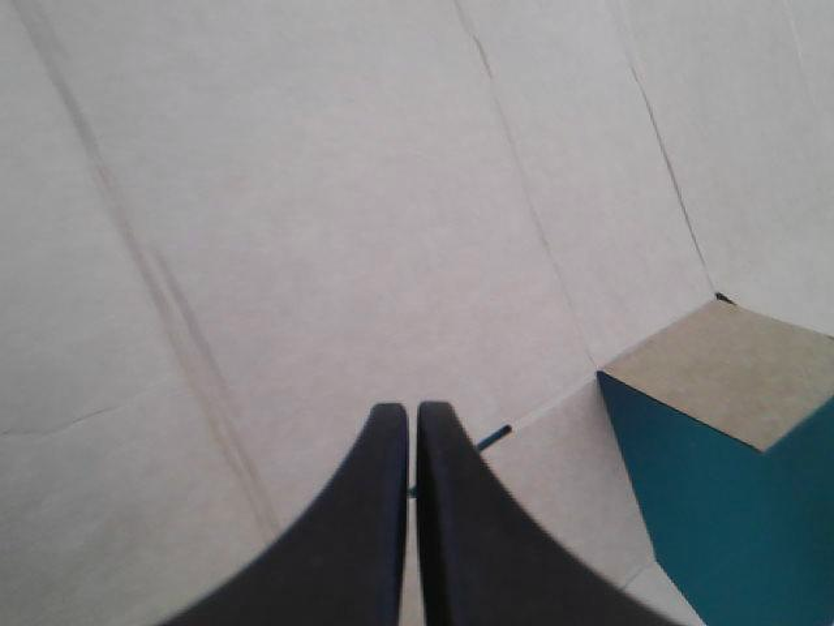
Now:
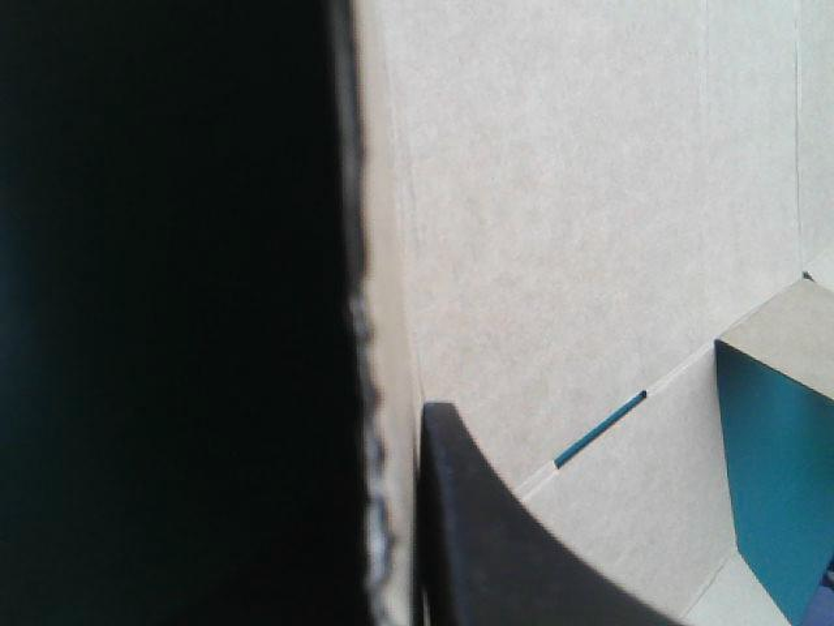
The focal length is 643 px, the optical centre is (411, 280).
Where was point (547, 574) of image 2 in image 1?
on the gripper
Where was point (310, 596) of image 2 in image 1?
on the gripper
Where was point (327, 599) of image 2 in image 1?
on the gripper
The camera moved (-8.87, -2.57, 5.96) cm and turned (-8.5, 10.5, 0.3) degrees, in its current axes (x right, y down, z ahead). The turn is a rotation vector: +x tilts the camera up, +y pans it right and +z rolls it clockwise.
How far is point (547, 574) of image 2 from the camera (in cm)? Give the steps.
Same point in image 1: it moves with the camera, so can't triangulate
Depth ≈ 6.7 cm
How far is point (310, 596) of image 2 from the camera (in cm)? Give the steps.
Same point in image 1: it moves with the camera, so can't triangulate
Depth ≈ 6.2 cm
